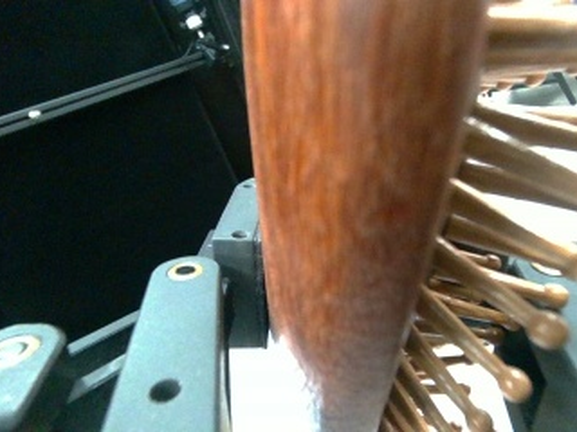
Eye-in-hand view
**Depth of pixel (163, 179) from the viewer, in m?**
1.205 m

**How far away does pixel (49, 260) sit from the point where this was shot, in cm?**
104.8 cm

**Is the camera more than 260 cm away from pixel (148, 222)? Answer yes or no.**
no

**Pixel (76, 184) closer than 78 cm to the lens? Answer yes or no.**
no

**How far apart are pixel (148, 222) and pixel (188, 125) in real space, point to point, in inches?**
12.7 in

